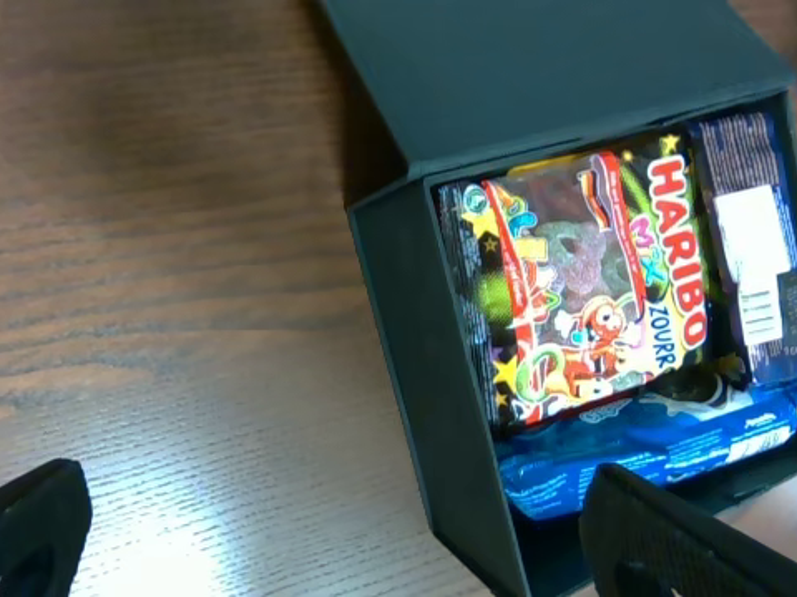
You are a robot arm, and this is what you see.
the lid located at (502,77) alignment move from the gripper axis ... 7.2 centimetres right, 5.7 centimetres up
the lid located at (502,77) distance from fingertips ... 19.4 centimetres
